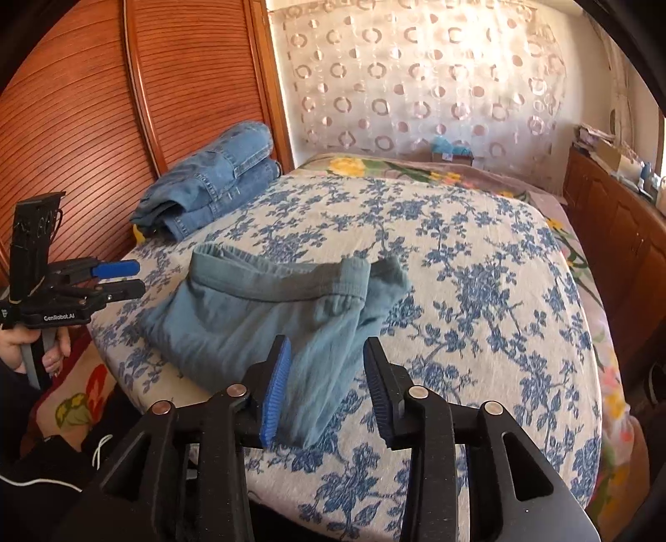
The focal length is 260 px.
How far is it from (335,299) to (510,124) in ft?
6.846

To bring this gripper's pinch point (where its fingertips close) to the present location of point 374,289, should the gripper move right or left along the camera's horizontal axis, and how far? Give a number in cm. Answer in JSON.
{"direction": "right", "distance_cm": 3.8}

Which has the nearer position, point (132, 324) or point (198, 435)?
point (198, 435)

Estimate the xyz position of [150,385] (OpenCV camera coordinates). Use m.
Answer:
(-0.162, 0.100, 0.180)

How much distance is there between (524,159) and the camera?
137.6cm

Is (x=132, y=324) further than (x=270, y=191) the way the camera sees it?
No

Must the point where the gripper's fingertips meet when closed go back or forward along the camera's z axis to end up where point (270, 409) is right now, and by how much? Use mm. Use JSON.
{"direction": "back", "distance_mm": 56}

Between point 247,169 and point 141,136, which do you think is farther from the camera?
point 141,136

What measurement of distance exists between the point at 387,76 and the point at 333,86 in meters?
0.467

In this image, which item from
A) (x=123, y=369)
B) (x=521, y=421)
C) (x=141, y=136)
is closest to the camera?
(x=521, y=421)

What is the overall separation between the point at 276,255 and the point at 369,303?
0.149m

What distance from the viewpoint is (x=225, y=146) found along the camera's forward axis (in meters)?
0.373

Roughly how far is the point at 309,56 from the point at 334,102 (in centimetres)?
49.8

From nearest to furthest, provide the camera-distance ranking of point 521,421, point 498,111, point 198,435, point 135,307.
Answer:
1. point 198,435
2. point 521,421
3. point 135,307
4. point 498,111

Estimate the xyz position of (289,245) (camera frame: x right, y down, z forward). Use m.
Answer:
(-0.045, -0.039, 0.315)

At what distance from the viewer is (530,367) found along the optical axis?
14.8cm

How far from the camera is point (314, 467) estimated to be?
12.9 centimetres

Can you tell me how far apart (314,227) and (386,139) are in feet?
6.303

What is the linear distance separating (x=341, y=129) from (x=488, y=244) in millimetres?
2091

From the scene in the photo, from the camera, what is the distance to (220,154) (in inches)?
14.20

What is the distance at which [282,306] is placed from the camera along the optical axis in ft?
0.657

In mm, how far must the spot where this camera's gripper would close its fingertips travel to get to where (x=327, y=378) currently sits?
31

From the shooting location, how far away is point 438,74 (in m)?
1.320

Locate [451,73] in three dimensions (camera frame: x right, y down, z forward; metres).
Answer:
(0.919, -1.482, 1.264)

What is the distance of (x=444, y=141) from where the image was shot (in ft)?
5.405

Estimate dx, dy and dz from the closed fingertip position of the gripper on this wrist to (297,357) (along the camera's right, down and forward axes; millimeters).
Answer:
(-19, 13, 22)

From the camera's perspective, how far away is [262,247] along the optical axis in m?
0.323
